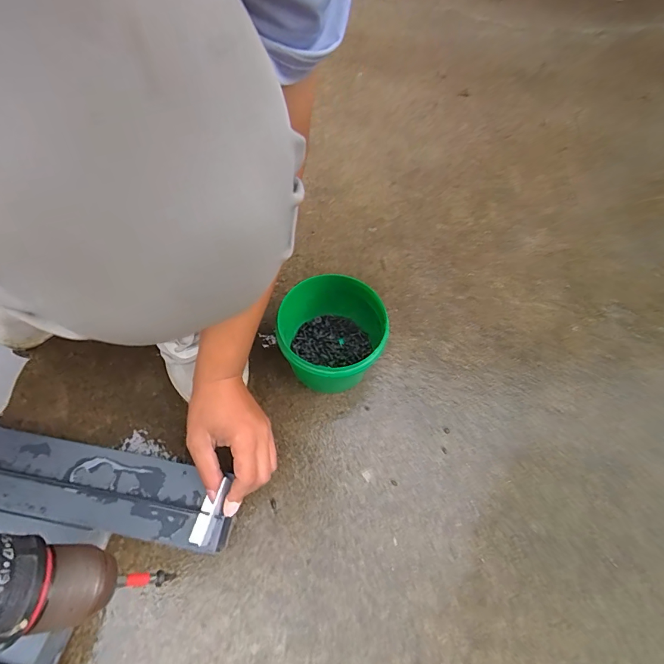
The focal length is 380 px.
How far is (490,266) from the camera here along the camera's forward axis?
0.599 meters

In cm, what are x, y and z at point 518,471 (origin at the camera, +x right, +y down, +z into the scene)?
(23.1, 17.2, 47.3)

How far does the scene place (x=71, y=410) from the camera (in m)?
0.497

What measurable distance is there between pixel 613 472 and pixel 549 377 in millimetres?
136

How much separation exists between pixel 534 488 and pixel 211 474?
14.91 inches

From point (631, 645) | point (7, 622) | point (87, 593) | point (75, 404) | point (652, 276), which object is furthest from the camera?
point (652, 276)

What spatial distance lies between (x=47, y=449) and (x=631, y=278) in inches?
35.90

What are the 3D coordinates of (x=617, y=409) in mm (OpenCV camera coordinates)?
(390, 106, 522)

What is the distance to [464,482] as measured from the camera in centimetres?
46.6

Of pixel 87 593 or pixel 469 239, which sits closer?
pixel 87 593

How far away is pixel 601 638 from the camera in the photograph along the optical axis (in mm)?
396

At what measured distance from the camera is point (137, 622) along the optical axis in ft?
1.279

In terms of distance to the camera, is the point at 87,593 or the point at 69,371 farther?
the point at 69,371

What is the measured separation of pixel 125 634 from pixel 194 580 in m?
0.076

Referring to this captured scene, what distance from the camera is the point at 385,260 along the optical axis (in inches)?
24.45

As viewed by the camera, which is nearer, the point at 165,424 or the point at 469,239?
the point at 165,424

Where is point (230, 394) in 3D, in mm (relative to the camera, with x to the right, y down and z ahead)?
(-109, 67, 409)

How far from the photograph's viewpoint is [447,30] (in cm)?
99.9

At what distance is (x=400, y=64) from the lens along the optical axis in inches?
35.49

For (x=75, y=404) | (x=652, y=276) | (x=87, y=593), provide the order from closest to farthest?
(x=87, y=593) → (x=75, y=404) → (x=652, y=276)

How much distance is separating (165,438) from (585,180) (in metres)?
0.898

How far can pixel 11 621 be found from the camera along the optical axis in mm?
169

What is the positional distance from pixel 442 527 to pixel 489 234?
0.465 meters
